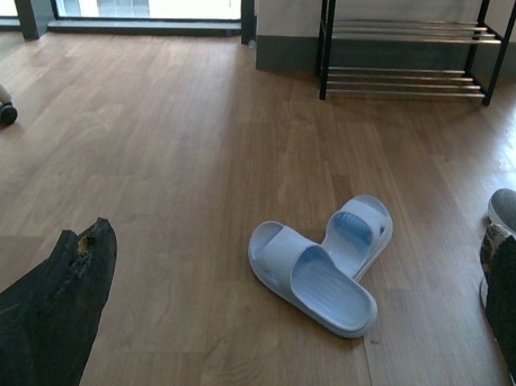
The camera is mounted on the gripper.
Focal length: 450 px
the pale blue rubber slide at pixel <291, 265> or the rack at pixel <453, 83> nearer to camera The pale blue rubber slide sits closer.
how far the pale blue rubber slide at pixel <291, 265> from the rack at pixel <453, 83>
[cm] roughly 95.7 cm
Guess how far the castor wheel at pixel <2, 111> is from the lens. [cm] The camera is 115.1 cm from the castor wheel at pixel <2, 111>.
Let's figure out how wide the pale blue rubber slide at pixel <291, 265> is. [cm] Something like 9.5 cm.
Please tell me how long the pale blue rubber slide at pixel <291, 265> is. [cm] Around 22.8 cm, longest side.
